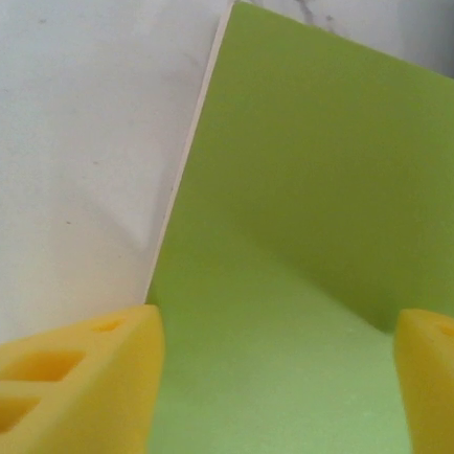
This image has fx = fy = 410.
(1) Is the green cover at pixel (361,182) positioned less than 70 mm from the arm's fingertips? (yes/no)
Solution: yes
